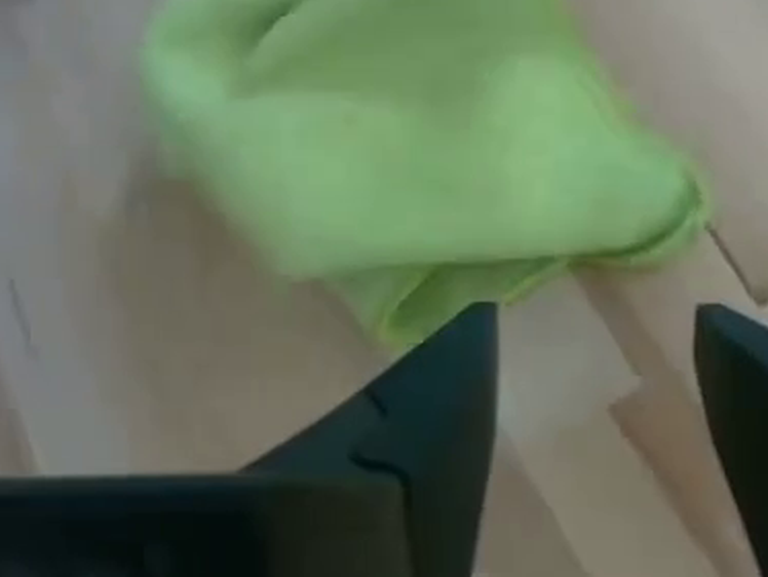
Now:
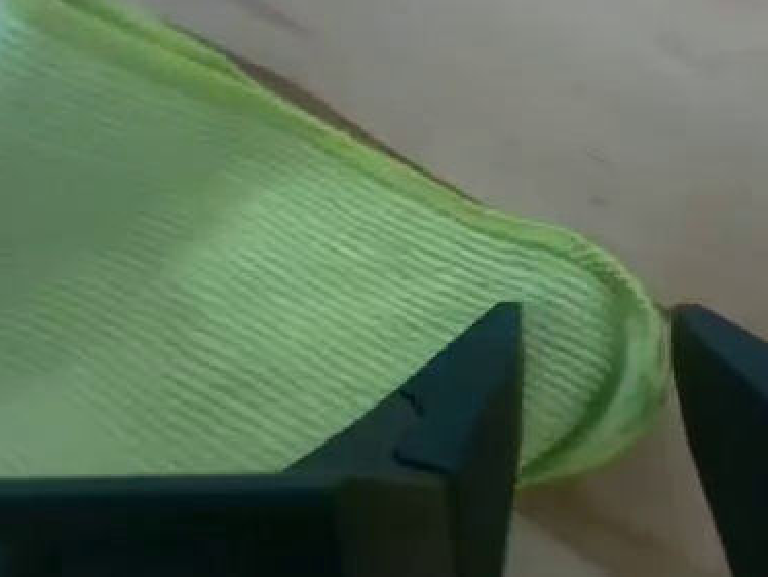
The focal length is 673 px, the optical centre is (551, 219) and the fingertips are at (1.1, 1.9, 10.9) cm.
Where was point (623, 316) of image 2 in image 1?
[695, 200]
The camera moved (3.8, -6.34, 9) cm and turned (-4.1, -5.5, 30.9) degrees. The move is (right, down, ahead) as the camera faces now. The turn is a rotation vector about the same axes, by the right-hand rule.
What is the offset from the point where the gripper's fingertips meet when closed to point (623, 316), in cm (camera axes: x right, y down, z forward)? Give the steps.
Same point in image 1: (695, 200)
Lens distortion: small
Without the rotation = (695, 200) rotated by (4.1, 5.5, -30.9) degrees = (718, 62)
Parallax in y = 62 - 316 = -254 px
Pixels from centre = 62 - 219 = -157 px
Depth = (focal length · move down - pixels from centre · move ahead) / parallax = (673 · (-6.34) - (-157) · 9) / (-254) = (-4266.82 - (-1413)) / (-254) = -2853.82 / (-254) = 11.2 cm
Right of the camera = (x - centre x) · depth / focal length = (623 - 551) · 11.2 / 673 = 1.2 cm
Down from the camera = (y - centre y) · depth / focal length = (316 - 219) · 11.2 / 673 = 1.6 cm
Offset = (right, down, depth) - fingertips = (1.2, 1.6, 11.2) - (1.1, 1.9, 10.9) = (0.1, -0.3, 0.3) cm
If I closed now, would that point be between the fingertips? yes
